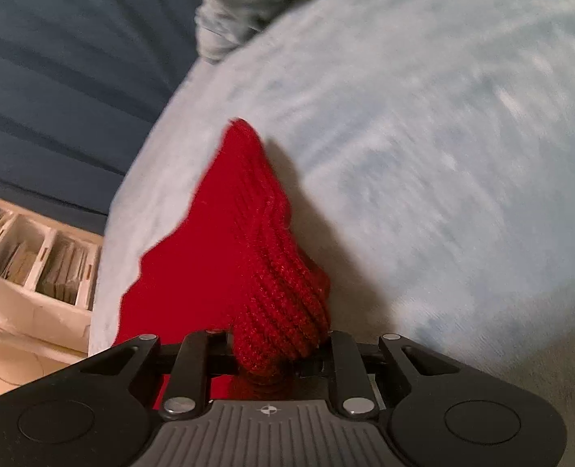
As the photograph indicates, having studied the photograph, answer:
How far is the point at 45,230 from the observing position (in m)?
1.15

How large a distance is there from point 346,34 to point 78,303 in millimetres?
1229

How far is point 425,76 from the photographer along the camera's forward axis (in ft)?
0.65

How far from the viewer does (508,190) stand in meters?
0.13

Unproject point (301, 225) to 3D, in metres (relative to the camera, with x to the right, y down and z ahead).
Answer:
(0.011, -0.006, 0.238)

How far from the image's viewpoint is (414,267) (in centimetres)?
15.8

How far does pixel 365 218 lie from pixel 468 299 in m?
0.09

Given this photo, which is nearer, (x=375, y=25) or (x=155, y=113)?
(x=375, y=25)

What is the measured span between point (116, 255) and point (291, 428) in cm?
88.8

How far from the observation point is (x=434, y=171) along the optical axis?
0.556ft

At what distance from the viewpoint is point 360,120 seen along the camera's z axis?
235 millimetres

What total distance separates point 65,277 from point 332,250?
1309 millimetres

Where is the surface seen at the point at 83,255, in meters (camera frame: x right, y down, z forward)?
(-0.966, 0.095, 1.213)

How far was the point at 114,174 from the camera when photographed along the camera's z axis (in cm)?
119.5

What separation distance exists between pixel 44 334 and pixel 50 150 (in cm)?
78.8

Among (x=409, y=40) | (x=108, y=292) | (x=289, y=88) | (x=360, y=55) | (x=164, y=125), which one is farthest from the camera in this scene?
(x=164, y=125)

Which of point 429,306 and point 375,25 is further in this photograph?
point 375,25

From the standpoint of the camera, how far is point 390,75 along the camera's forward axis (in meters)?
0.23

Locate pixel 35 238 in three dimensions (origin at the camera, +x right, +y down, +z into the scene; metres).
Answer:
(-1.214, 0.004, 1.102)

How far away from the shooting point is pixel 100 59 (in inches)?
36.06

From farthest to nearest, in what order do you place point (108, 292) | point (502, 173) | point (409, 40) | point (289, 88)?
point (108, 292) > point (289, 88) > point (409, 40) > point (502, 173)

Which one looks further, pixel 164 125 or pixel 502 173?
pixel 164 125

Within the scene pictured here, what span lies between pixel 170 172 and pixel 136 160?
696 millimetres
